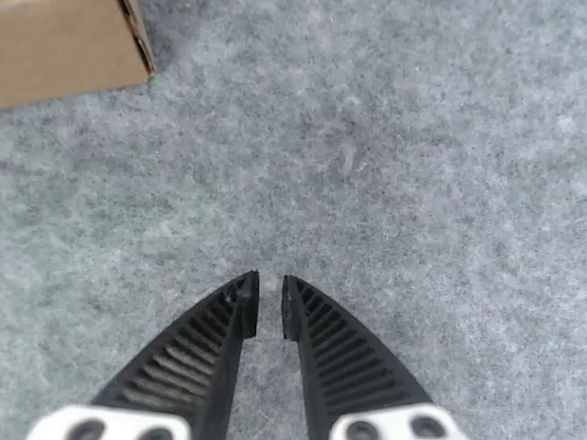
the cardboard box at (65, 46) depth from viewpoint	146 mm
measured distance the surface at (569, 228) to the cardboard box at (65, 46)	229 mm
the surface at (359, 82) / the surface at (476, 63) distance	58 mm
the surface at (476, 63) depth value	200 mm
